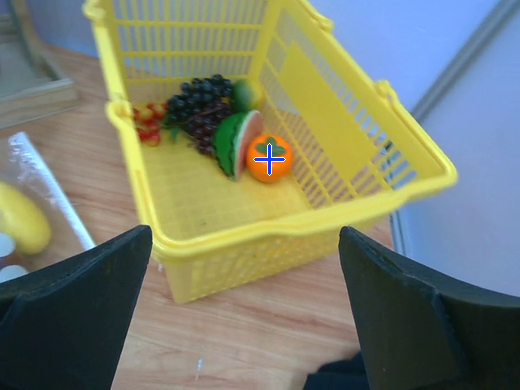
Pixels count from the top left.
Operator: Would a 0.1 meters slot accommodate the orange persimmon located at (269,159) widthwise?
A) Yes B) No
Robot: A)
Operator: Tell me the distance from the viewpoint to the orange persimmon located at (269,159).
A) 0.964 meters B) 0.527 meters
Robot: B)
